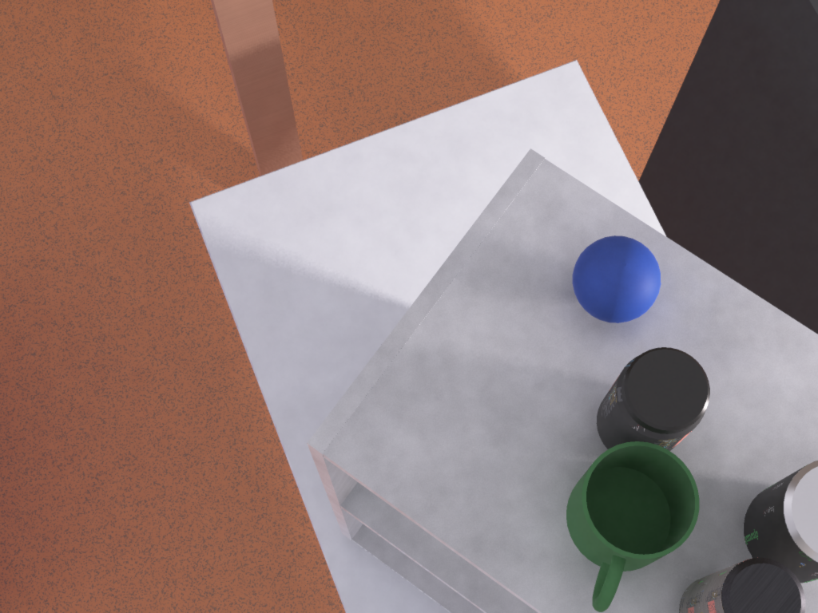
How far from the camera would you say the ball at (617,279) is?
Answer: 90 centimeters.
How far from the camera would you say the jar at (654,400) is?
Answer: 82 centimeters.
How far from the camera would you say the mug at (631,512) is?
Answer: 91 centimeters.
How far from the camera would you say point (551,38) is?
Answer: 261 centimeters.
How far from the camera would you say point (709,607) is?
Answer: 80 centimeters.
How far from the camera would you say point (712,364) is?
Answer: 95 centimeters.
